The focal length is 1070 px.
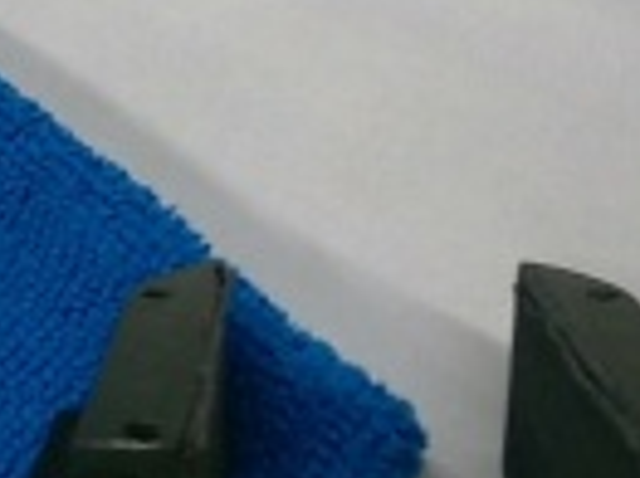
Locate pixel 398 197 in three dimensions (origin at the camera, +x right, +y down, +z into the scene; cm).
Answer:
(0.9, -0.5, 13.0)

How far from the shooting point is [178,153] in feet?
0.46

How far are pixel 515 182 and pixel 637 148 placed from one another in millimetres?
15

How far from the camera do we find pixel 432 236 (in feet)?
0.41

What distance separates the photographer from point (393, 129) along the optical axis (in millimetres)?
135

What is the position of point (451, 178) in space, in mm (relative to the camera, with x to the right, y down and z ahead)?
(16, -7, 130)

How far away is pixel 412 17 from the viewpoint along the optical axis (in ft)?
0.47

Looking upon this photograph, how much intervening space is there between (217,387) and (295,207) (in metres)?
0.06

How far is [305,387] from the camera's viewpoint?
0.09 m

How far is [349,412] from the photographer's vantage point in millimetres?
89

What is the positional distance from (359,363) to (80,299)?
35mm

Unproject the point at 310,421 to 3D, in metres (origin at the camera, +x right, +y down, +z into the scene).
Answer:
(-0.001, 0.016, 0.090)

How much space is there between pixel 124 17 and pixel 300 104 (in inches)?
1.27

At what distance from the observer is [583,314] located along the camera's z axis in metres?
0.09

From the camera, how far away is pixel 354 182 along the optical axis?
0.433 feet

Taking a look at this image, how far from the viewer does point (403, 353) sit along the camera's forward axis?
0.391 feet

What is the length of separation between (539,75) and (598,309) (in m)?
0.06
